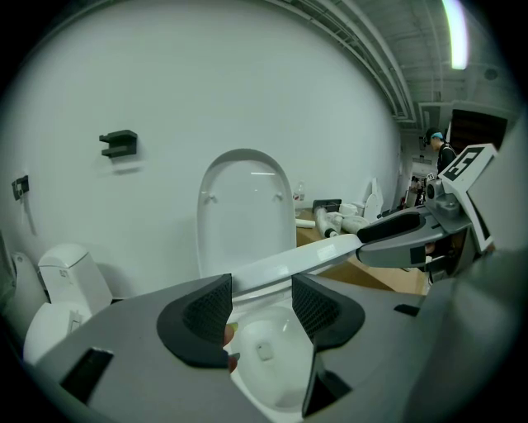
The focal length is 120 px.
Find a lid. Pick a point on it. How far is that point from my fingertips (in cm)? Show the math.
Where the fingertips would meet: pixel (272, 269), depth ≈ 11.0 cm
Lid: pixel (246, 216), depth ≈ 45.6 cm
Forward = object depth − fingertip depth = 45.6 − 11.0 = 34.6 cm
Right of the fingertips ≈ -7.3 cm
Down from the fingertips ≈ -3.8 cm
Total distance = √(forward² + right² + down²) = √(34.6² + (-7.3)² + (-3.8)²) = 35.6 cm
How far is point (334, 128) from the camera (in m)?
0.848
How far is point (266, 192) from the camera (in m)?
0.474
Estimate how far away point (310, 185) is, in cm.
88.4
